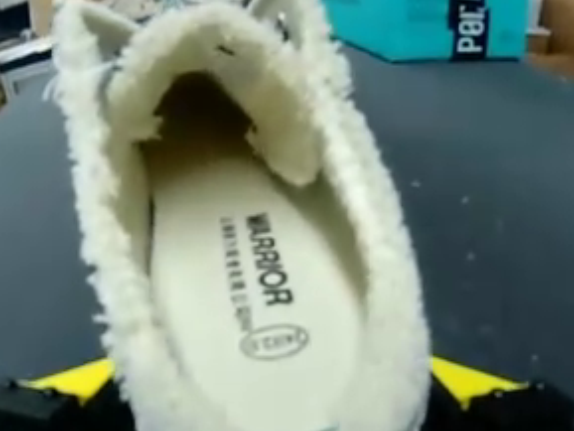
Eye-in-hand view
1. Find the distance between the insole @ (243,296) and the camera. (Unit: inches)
4.4 in
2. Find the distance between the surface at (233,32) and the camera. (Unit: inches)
4.1 in
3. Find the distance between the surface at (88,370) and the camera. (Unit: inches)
3.5 in
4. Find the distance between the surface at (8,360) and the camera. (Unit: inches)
4.8 in
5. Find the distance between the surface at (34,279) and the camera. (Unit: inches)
6.3 in
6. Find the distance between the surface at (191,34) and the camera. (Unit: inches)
4.0 in
